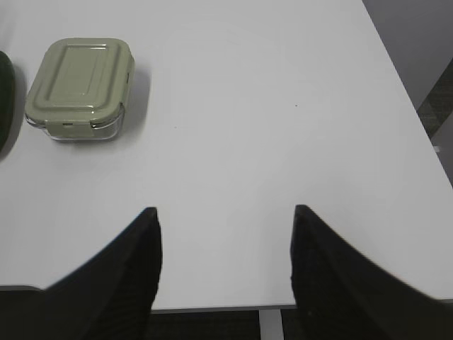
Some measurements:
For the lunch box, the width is 0.101m.
